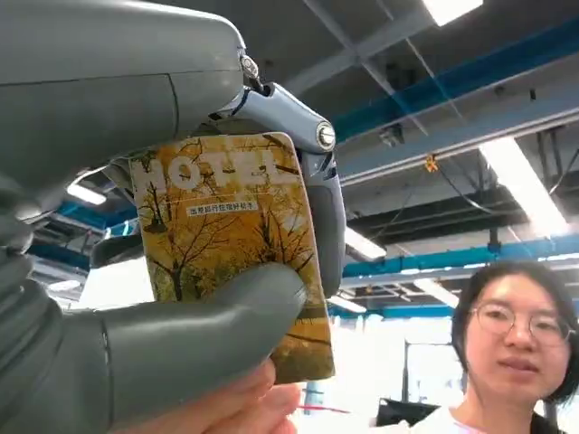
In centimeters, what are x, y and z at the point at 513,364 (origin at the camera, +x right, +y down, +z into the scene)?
(33.2, 22.0, 55.9)

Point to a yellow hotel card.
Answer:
[228, 227]

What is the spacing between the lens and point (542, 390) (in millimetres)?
552

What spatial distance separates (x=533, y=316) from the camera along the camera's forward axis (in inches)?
22.22

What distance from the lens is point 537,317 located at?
0.563 metres

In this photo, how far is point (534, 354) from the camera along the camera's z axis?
21.77 inches

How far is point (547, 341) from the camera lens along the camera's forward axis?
21.92 inches

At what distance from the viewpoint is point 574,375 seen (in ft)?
1.897

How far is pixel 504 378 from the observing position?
56.2cm

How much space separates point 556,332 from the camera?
0.561 metres
